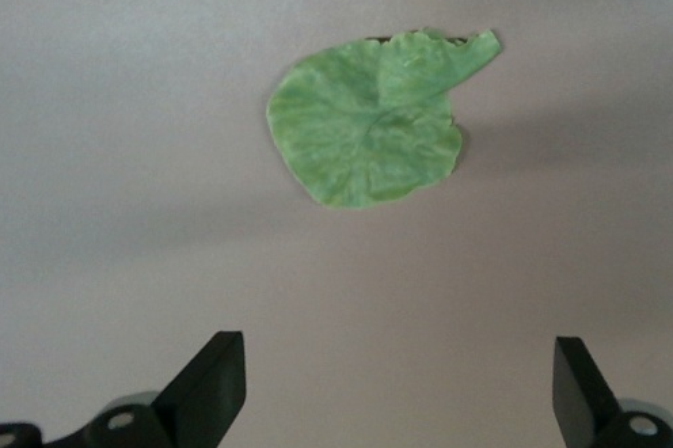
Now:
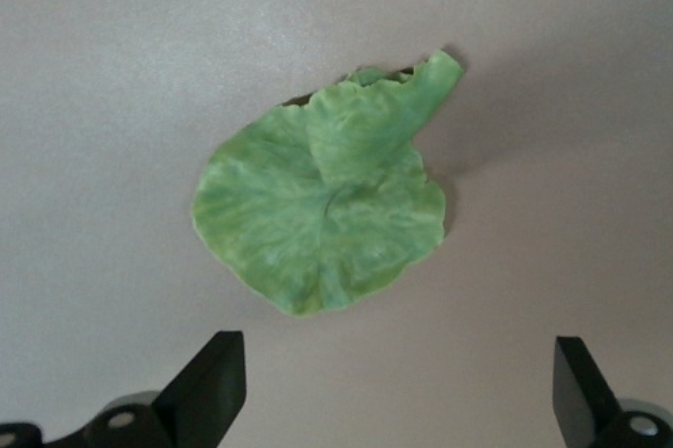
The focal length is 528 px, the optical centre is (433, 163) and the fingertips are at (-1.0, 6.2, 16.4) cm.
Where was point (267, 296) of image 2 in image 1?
[305, 184]
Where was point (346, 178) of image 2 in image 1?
[397, 105]
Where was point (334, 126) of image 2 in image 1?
[402, 63]
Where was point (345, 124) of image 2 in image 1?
[410, 63]
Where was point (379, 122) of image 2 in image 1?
[433, 69]
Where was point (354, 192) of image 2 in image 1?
[393, 120]
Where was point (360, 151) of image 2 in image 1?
[414, 86]
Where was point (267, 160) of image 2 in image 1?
[338, 78]
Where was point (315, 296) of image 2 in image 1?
[341, 194]
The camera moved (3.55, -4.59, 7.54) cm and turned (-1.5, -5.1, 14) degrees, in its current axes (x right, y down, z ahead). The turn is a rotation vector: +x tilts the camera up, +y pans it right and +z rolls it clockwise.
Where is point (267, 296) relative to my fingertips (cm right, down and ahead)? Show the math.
Match in image 1: (305, 184)
Lens distortion: small
Without the rotation = (305, 184) rotated by (1.5, 5.1, -14) degrees = (361, 194)
Parallax in y = 194 − 296 = -102 px
Pixels from centre = 194 − 163 = 31 px
Depth = (focal length × move down − pixels from centre × move ahead) / parallax = (528 × (-4.59) − 31 × 7.54) / (-102) = (-2423.52 − 233.74) / (-102) = -2657.26 / (-102) = 26.1 cm
Right of the camera = (x − centre x) × depth / focal length = (267 − 433) × 26.1 / 528 = -8.2 cm
Down from the camera = (y − centre y) × depth / focal length = (296 − 163) × 26.1 / 528 = 6.6 cm
Offset = (right, down, depth) − fingertips = (-8.2, 6.6, 26.1) − (-1.0, 6.2, 16.4) = (-7.2, 0.4, 9.7) cm
Between the fingers? no
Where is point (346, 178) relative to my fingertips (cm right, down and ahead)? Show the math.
Match in image 1: (397, 105)
Lens distortion: small
Without the rotation = (397, 105) rotated by (1.5, 5.1, -14) degrees = (429, 96)
Parallax in x = 429 − 346 = 83 px
Pixels from centre = 429 − 433 = -4 px
Depth = (focal length × move right − pixels from centre × move ahead) / parallax = (528 × 3.55 − (-4) × 7.54) / 83 = (1874.4 − (-30.16)) / 83 = 1904.56 / 83 = 22.9 cm
Right of the camera = (x − centre x) × depth / focal length = (346 − 433) × 22.9 / 528 = -3.8 cm
Down from the camera = (y − centre y) × depth / focal length = (178 − 163) × 22.9 / 528 = 0.7 cm
Offset = (right, down, depth) − fingertips = (-3.8, 0.7, 22.9) − (-1.0, 6.2, 16.4) = (-2.8, -5.5, 6.5) cm
Between the fingers? no
